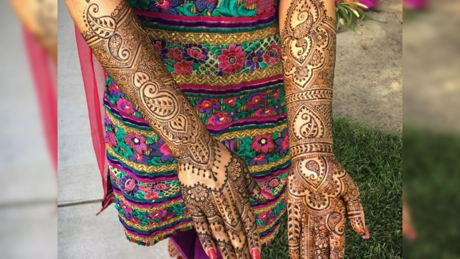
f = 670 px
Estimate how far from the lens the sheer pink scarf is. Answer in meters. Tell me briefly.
Looks like 1.59 meters.
